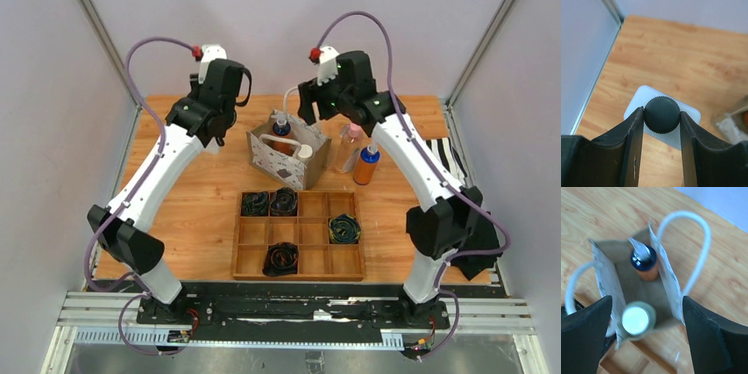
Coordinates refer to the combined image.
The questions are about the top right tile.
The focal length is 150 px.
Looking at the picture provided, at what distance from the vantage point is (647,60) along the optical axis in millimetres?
538

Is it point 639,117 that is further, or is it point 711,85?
point 711,85

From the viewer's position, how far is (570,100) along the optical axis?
54.0 cm

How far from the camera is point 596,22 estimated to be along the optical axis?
55.1 cm

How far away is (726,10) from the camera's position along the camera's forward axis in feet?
1.40

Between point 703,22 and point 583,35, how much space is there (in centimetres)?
40.4

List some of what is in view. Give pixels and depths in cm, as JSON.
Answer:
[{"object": "white bottle", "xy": [637, 100], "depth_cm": 17.0}]

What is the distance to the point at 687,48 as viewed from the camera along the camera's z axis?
20.25 inches

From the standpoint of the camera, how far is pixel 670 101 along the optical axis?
14.7 cm

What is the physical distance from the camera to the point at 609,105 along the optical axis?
0.53 metres

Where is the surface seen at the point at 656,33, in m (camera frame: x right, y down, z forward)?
(0.007, -0.223, 0.561)

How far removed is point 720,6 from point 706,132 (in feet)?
1.50

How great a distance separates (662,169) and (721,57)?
0.39 meters

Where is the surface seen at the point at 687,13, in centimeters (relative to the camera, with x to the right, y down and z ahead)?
(11.0, -26.3, 49.4)

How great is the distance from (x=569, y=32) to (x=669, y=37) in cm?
31.9

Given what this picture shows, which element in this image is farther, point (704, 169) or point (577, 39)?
point (577, 39)

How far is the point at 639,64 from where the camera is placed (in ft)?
1.78

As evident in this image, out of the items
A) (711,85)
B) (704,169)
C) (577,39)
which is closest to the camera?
(704,169)
